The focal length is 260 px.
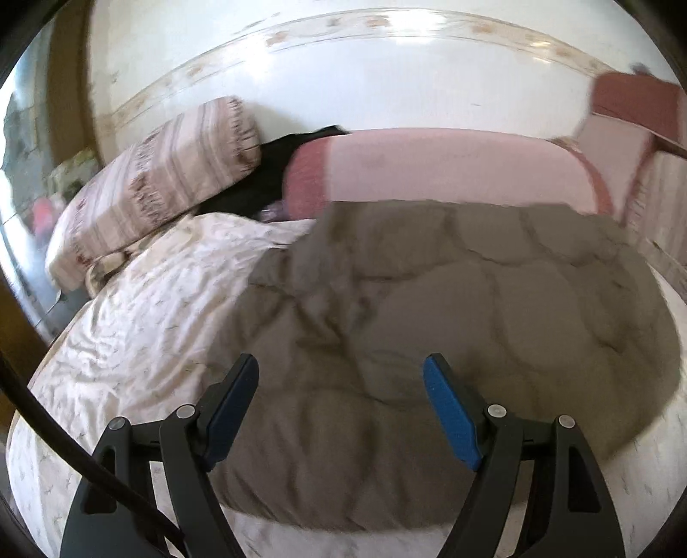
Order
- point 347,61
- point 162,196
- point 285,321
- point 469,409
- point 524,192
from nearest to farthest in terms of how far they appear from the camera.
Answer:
point 469,409
point 285,321
point 524,192
point 162,196
point 347,61

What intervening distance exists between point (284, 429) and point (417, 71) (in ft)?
2.67

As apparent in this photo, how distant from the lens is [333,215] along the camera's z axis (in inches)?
9.28

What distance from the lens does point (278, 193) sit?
575mm

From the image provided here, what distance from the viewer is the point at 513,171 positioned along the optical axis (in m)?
0.42

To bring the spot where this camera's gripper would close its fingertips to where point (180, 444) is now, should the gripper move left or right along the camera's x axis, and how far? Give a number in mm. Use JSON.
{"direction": "left", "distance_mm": 44}

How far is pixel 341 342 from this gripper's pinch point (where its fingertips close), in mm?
50

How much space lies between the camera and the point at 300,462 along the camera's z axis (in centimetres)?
12.7

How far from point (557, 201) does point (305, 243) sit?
53.2 centimetres

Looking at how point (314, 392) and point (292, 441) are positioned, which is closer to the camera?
point (292, 441)

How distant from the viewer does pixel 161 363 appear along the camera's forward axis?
27.5 centimetres

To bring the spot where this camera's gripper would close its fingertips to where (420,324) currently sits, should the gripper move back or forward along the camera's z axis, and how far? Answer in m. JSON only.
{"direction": "forward", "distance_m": 0.034}

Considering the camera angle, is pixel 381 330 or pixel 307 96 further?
pixel 307 96

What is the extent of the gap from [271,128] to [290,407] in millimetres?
773

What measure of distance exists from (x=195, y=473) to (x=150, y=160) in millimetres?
660

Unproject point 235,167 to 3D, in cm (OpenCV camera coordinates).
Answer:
(-23.0, -25.9, 49.6)

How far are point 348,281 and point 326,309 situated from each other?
2.7cm

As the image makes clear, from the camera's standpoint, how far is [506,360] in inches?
4.92

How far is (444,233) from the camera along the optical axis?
209 millimetres

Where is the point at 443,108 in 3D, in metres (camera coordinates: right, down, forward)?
(0.284, -0.502, 0.578)

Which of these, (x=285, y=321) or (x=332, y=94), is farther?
(x=332, y=94)

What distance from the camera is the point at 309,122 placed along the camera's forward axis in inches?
25.64

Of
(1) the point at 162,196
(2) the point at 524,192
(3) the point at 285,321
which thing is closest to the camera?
(3) the point at 285,321

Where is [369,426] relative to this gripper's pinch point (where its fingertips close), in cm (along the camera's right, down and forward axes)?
(1.6, 4.4, 0.5)

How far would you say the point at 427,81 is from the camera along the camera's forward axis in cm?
53.8

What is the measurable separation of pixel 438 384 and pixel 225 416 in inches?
3.03

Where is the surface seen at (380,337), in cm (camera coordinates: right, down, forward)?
(2.5, 3.3, 17.1)
